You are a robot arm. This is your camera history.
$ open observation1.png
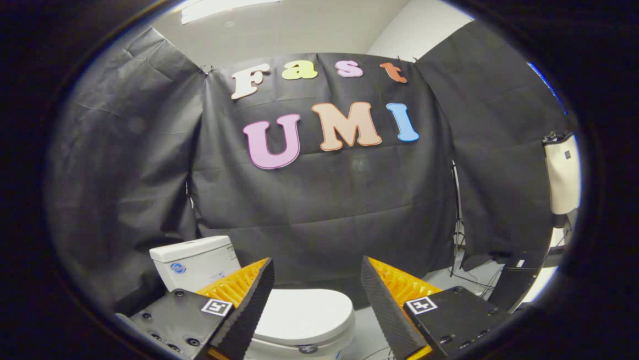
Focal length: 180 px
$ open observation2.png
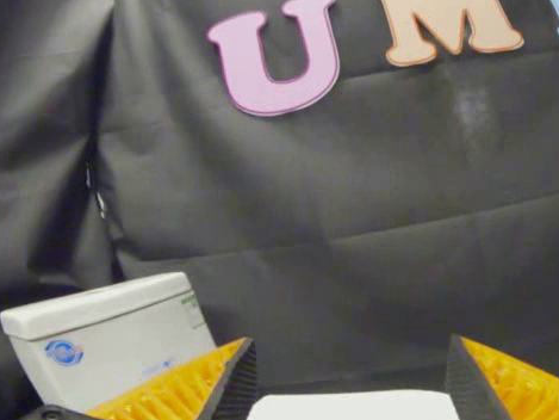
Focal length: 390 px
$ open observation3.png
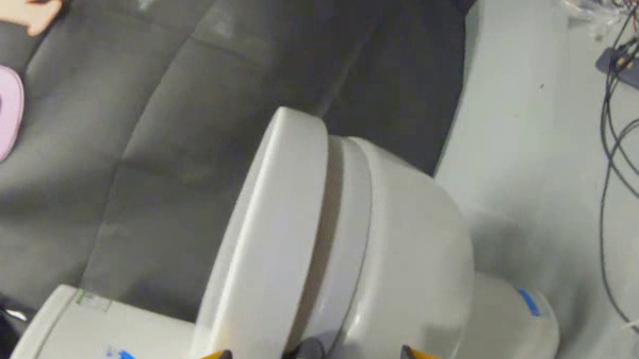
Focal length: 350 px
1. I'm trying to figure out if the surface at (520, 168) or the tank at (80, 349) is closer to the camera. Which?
the tank at (80, 349)
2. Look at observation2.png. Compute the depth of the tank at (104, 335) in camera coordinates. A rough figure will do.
~48 centimeters
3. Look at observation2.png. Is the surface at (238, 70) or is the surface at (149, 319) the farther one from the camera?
the surface at (238, 70)
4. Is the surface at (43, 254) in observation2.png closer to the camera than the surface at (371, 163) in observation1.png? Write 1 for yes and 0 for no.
1
